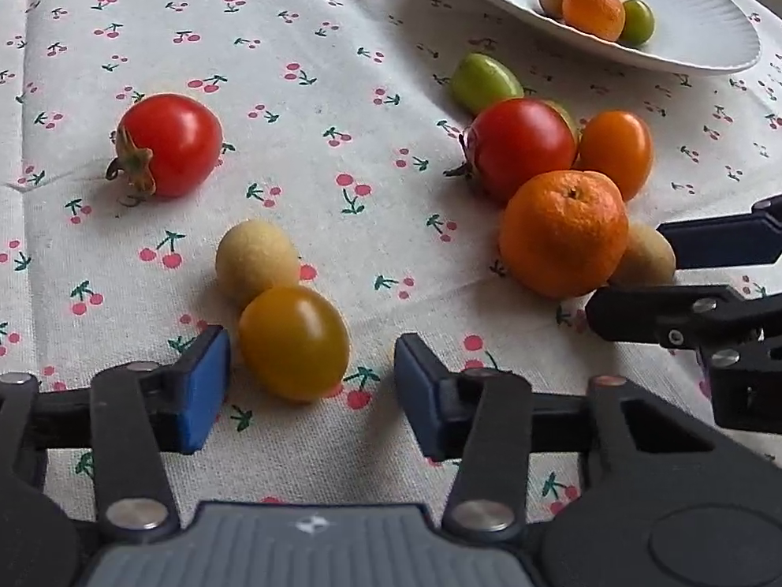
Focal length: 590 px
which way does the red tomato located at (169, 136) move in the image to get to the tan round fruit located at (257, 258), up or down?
Down
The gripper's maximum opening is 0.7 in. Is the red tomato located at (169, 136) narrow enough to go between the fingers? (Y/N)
N
